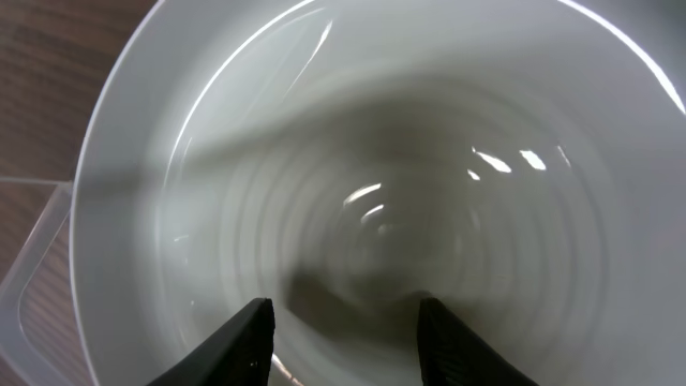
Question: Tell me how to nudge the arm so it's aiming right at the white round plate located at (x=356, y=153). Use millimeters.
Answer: 5 mm right and 37 mm up.

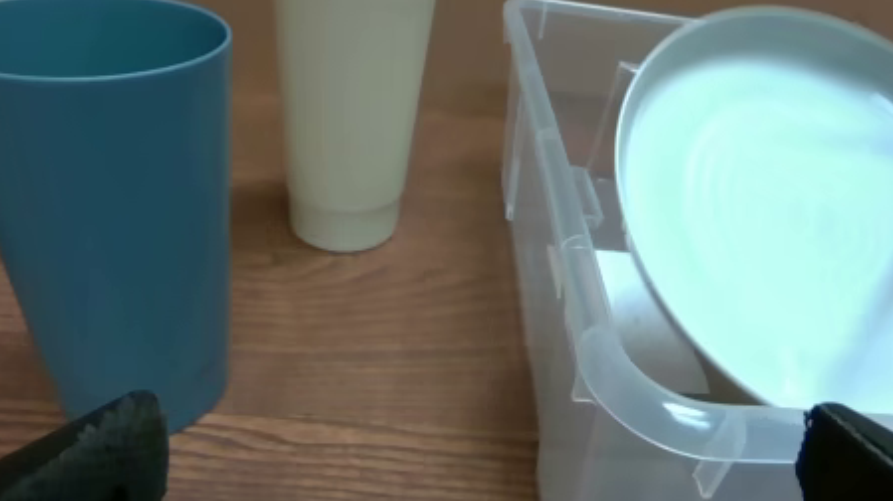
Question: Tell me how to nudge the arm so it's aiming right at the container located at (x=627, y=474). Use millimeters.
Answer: 37 mm right and 69 mm down.

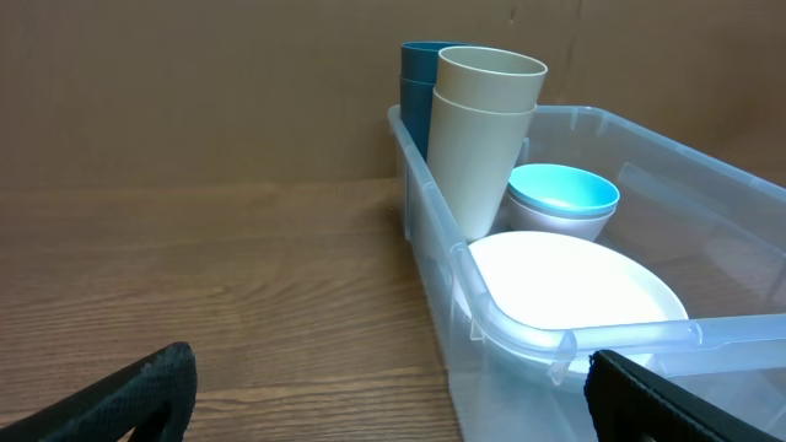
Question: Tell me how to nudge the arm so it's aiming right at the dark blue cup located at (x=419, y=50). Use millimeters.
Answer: 23 mm right and 52 mm up.

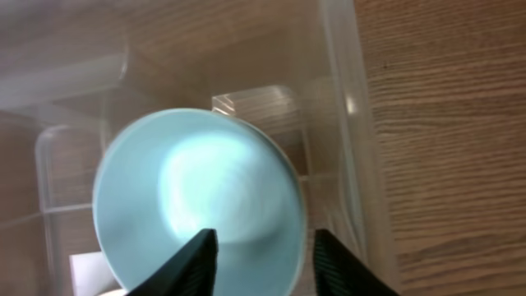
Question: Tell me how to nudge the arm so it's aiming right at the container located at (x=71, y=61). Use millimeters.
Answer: 178 mm left and 41 mm up.

